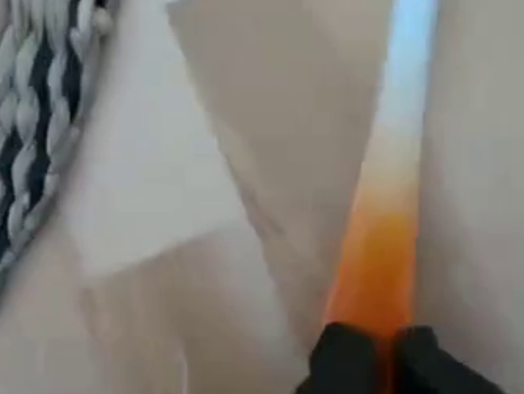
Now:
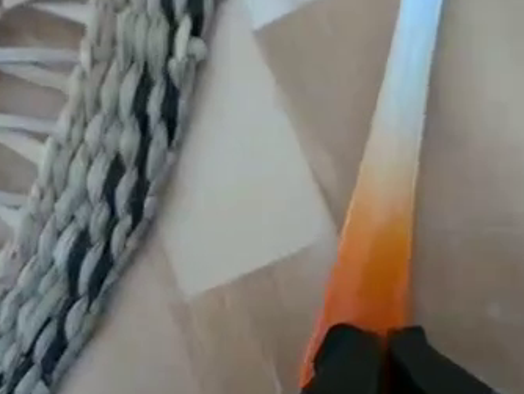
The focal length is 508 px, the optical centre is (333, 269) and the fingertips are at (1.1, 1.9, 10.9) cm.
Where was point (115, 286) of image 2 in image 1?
[12, 267]
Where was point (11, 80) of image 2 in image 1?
out of view
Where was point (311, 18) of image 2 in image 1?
out of view
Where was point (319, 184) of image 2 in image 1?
[230, 166]
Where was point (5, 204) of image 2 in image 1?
out of view
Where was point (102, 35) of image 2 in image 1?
out of view
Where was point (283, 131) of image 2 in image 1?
[194, 110]
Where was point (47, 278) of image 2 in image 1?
out of view
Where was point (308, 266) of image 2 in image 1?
[219, 248]
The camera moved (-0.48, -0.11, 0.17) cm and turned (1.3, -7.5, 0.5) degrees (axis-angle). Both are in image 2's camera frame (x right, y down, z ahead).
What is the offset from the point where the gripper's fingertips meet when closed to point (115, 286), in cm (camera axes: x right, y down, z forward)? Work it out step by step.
Match in image 1: (12, 267)
Lens distortion: small
With the camera's turn undone = (12, 267) rotated by (-1.3, 7.5, -0.5) degrees = (98, 281)
Disparity in x = 98 − 115 = -17 px
Pixels from centre = 98 − 333 = -235 px
Depth = (focal length × move right − pixels from centre × move ahead) ÷ disparity = (508 × (-0.48) − (-235) × 0.17) ÷ (-17) = (-243.84 − (-39.95)) ÷ (-17) = -203.89 ÷ (-17) = 12.0 cm
Right of the camera = (x − centre x) × depth ÷ focal length = (115 − 333) × 12.0 ÷ 508 = -5.1 cm
Down from the camera = (y − centre y) × depth ÷ focal length = (286 − 269) × 12.0 ÷ 508 = 0.4 cm
From the fingertips = (right, down, depth) − fingertips = (-5.1, 0.4, 12.0) − (1.1, 1.9, 10.9) = (-6.2, -1.5, 1.1) cm
Between the fingers? no
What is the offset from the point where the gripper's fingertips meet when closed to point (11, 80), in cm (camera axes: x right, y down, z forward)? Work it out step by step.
Match in image 1: out of view, so can't triangulate
Depth by eye ≈ 11.7 cm
Right of the camera = (x − centre x) × depth ÷ focal length = (11 − 333) × 11.7 ÷ 508 = -7.4 cm
Down from the camera = (y − centre y) × depth ÷ focal length = (80 − 269) × 11.7 ÷ 508 = -4.4 cm
From the fingertips = (right, down, depth) − fingertips = (-7.4, -4.4, 11.7) − (1.1, 1.9, 10.9) = (-8.5, -6.3, 0.8) cm
Between the fingers? no
